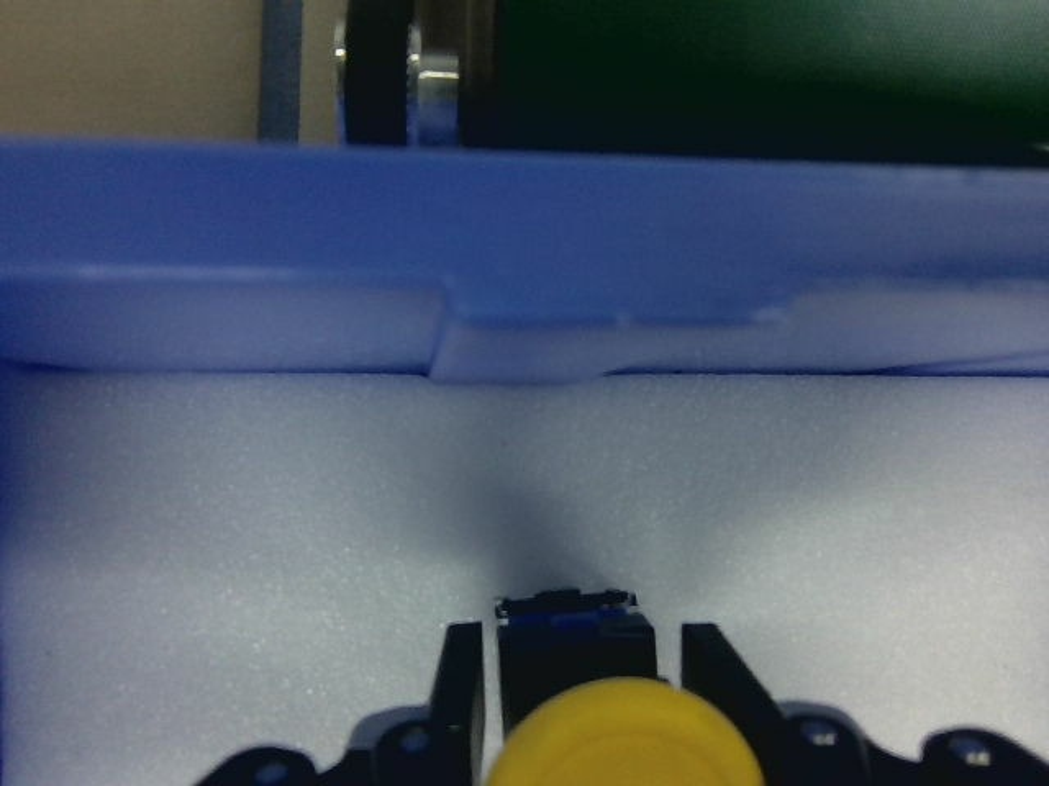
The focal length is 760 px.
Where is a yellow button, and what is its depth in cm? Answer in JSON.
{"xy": [625, 729], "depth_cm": 11.1}
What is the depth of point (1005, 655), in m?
0.188
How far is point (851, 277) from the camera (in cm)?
6.8
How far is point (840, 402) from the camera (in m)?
0.185
